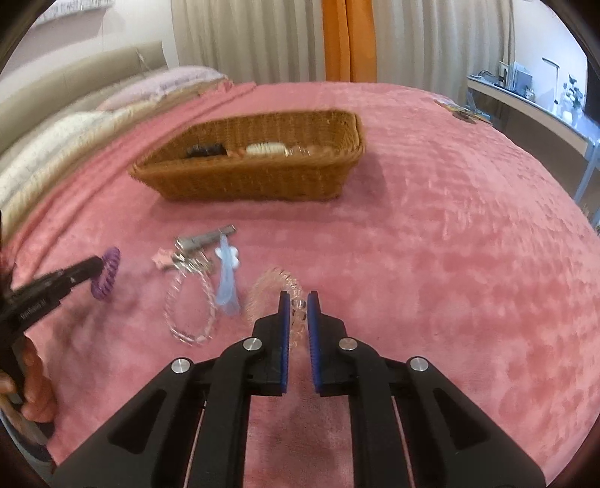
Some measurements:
What's the depth to the surface at column 356, row 208 (cm)? Number only.
22.5
If I'm looking through this camera, how far away is the wicker basket seen at column 262, row 180 (cm)? Number only.
22.0
how much behind the surface at column 289, row 176 is the surface at column 270, row 103
[cm] Number only.
46.2
Say the depth of the surface at column 441, row 152. [cm] Number only.
32.5
What distance separates the surface at column 363, row 62 from the camera (cm)? Number only.
140.0
